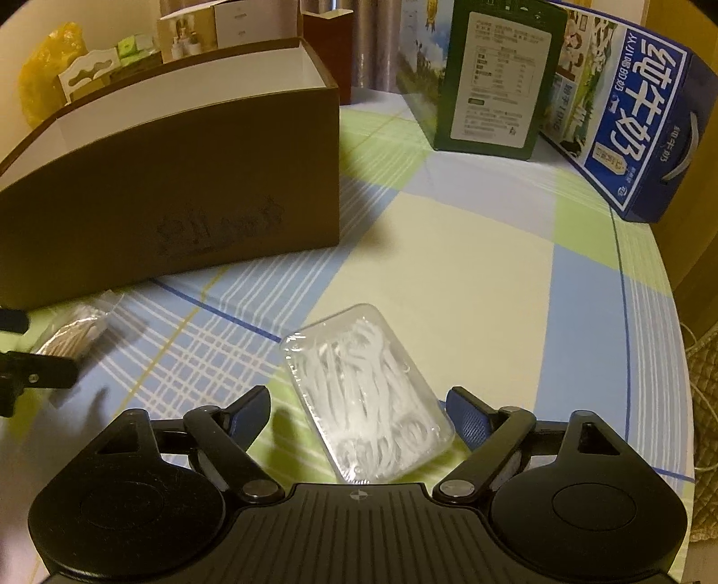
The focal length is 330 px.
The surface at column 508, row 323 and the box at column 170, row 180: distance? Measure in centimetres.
Roughly 23.0 cm.
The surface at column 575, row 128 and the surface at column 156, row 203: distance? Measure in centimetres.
Roughly 47.4 cm.
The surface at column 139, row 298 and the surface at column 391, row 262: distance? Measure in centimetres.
Roughly 19.2 cm.
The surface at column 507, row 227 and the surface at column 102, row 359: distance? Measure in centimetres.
Roughly 33.5 cm.
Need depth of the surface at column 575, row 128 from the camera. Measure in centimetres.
32.7 cm.
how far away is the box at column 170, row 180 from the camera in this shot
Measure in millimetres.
165 mm from the camera.
